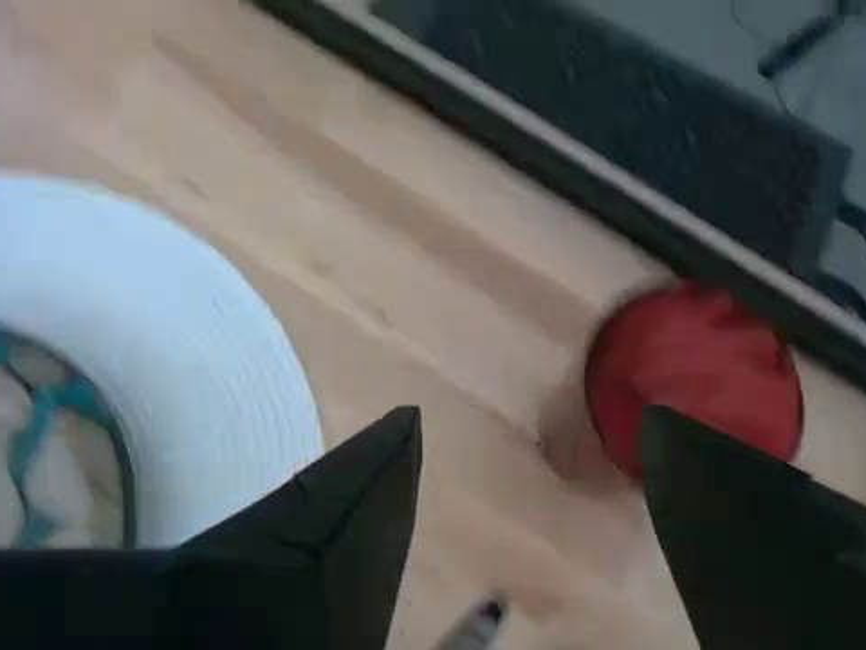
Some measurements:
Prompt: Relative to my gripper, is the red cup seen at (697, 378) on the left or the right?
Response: Right

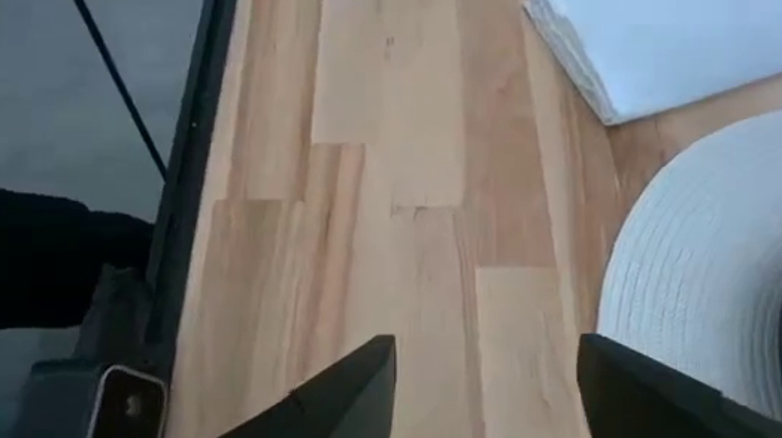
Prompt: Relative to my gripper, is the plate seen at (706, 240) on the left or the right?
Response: Right

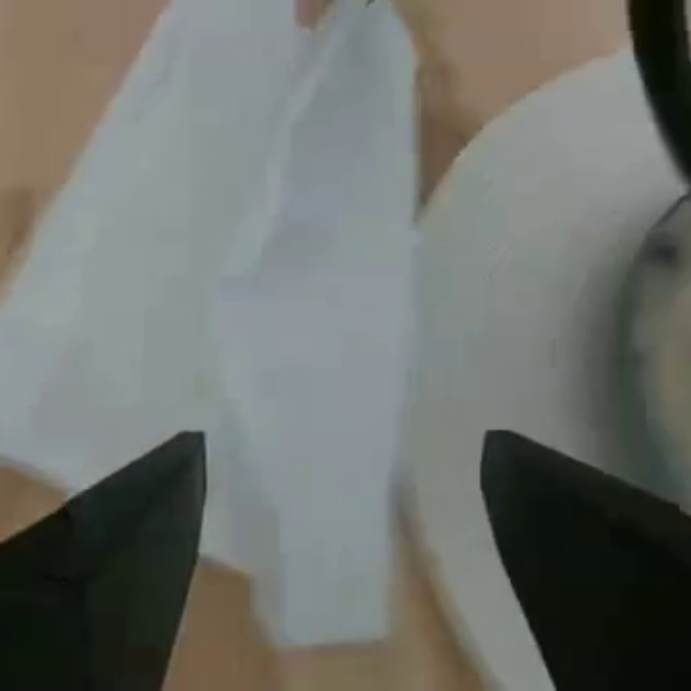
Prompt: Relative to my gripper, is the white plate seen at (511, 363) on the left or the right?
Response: Right

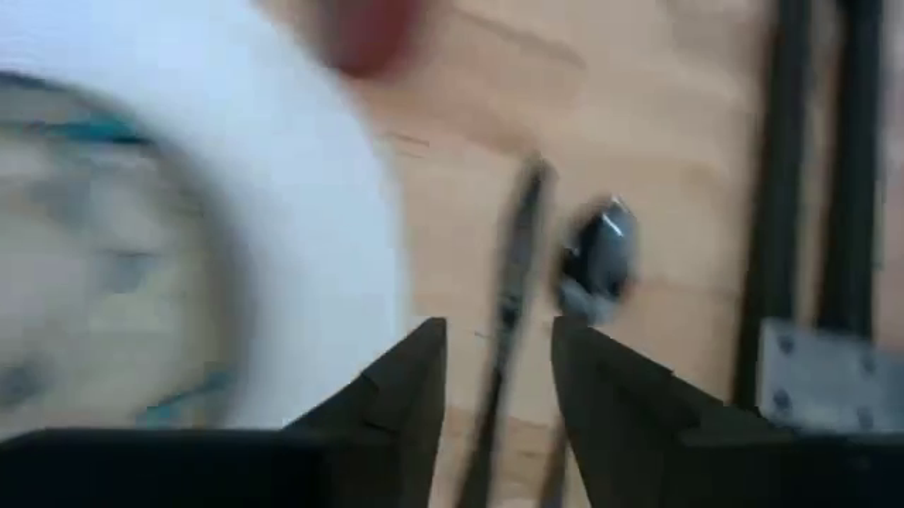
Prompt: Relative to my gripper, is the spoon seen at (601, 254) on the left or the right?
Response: Right

